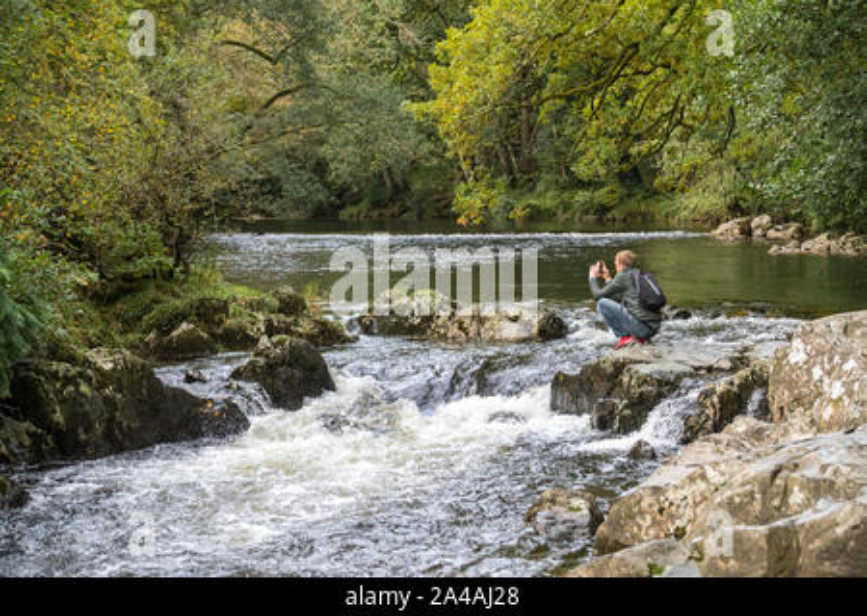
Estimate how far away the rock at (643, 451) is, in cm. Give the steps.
Endpoints: (626, 455), (657, 455)
True size: about 34.1 cm
Size in the image = 657 - 626 = 31 px
Focal length: about 820 px
Distance = focal length * true size / size in the image = 820 * 34.1 / 31 = 902.0 cm
